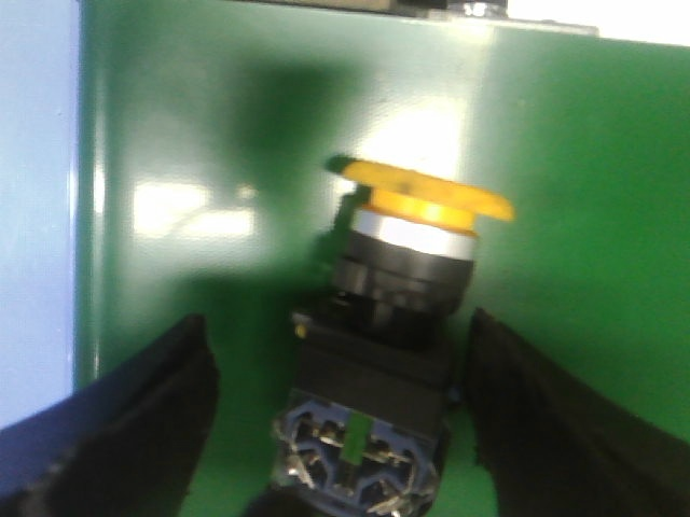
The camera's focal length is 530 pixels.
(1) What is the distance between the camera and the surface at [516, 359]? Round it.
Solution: 4 in
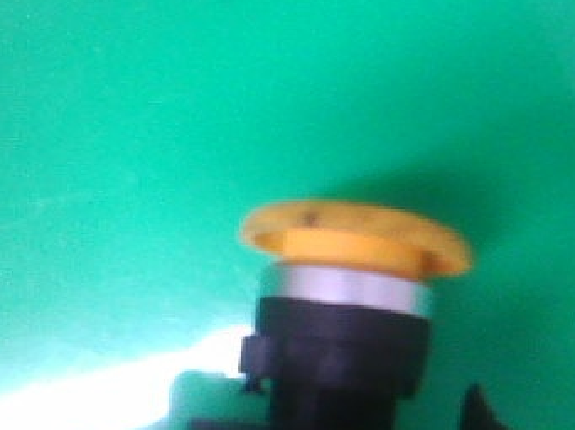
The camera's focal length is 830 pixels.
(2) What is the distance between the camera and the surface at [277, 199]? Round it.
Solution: 6 in
